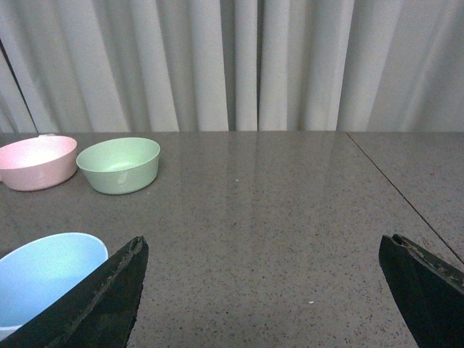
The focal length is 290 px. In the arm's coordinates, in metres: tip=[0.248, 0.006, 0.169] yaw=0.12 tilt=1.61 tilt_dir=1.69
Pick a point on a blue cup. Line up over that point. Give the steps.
Blue cup: pixel (43, 274)
Going straight down, the gripper lands: below the picture
Error right in the picture: about -0.152 m
Error up in the picture: about 0.077 m
Picture right, in the arm's axes = (cos(yaw), sin(yaw)) = (cos(0.12), sin(0.12)) = (0.993, 0.120)
Picture up, in the arm's axes = (-sin(yaw), cos(yaw)) = (-0.120, 0.993)
Move = error right * picture right + error up * picture up = -0.152 * (0.993, 0.120) + 0.077 * (-0.120, 0.993) = (-0.160, 0.058) m
New position = tip + move = (0.248, 0.006) + (-0.160, 0.058) = (0.088, 0.064) m
Distance to move = sqrt((-0.160)^2 + 0.058^2) = 0.170 m
Lined up before moving (within 0.02 m)? 0.170 >= 0.02, so no
